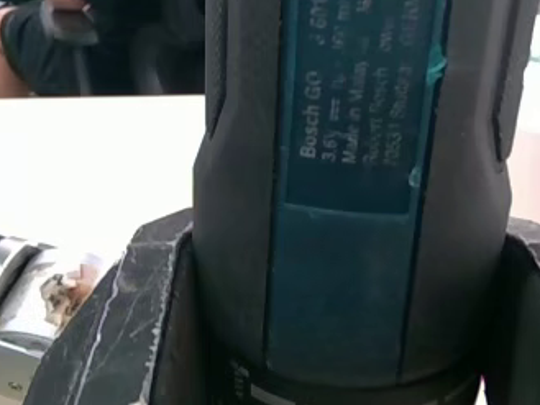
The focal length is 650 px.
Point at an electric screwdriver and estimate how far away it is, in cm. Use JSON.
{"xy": [368, 45], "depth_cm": 5.9}
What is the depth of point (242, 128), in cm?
6.4
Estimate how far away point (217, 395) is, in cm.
8.1
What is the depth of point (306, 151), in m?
0.06
